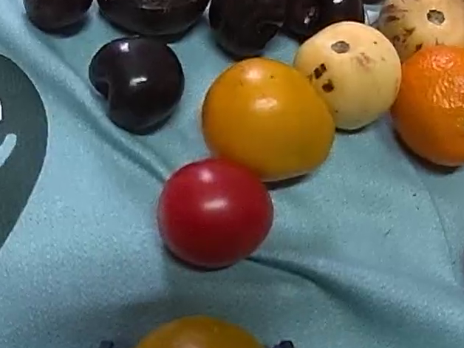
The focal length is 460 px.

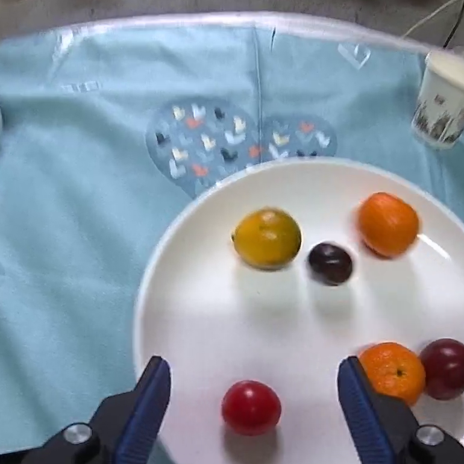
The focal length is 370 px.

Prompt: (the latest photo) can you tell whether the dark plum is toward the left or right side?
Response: Right.

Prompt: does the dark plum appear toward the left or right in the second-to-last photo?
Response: Left.

